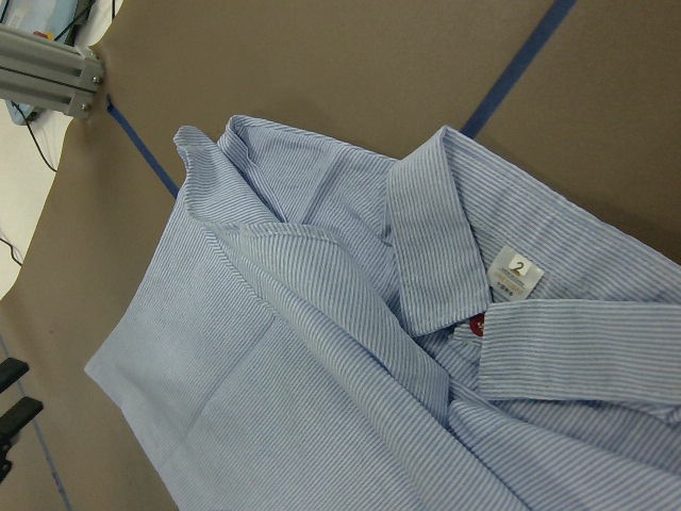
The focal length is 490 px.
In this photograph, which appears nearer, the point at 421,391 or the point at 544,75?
the point at 544,75

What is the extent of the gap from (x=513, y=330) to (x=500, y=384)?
0.104 feet

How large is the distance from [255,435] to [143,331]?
0.173m

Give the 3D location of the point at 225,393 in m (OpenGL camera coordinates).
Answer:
(-0.095, -0.114, -0.401)

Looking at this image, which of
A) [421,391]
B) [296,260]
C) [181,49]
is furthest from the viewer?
[181,49]

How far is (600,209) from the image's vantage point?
0.244m

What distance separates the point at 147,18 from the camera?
476mm

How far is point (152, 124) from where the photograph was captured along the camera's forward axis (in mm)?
470

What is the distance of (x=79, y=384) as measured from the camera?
55.3 centimetres

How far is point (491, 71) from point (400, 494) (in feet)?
0.850

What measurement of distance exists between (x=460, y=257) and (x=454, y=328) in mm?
41

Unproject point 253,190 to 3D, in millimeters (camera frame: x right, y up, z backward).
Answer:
(-69, 50, -384)

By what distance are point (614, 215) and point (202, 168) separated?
0.982 feet

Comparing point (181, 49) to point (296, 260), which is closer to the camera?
point (296, 260)

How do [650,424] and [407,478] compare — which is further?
[407,478]

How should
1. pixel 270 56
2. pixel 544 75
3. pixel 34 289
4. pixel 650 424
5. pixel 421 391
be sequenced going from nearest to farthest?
1. pixel 650 424
2. pixel 544 75
3. pixel 421 391
4. pixel 270 56
5. pixel 34 289

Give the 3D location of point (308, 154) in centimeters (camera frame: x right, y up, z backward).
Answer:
(-2.4, 7.1, -35.2)

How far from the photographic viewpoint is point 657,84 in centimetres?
22.9

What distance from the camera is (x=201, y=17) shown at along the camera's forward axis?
428 millimetres

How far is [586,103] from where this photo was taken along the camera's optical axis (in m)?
0.247

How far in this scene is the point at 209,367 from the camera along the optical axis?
1.363 feet

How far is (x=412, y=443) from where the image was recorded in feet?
0.884

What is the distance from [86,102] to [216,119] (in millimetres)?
200
